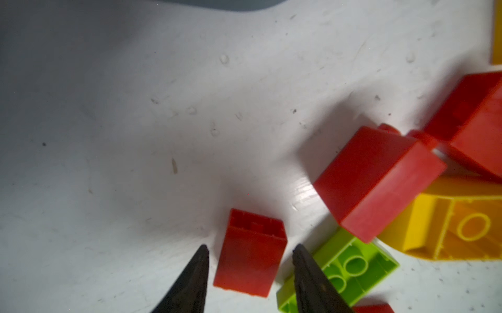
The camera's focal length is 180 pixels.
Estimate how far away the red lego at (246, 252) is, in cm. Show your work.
Real span ≈ 3.1 cm
Opposite edges: (222, 247), (280, 260)
Apparent span = sqrt((280 - 222)^2 + (260 - 247)^2) = 59 px
Depth = focal length * real span / apparent span = 180 * 3.1 / 59 = 9.5 cm
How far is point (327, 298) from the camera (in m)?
0.061
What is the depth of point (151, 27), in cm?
7.7
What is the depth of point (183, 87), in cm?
8.4
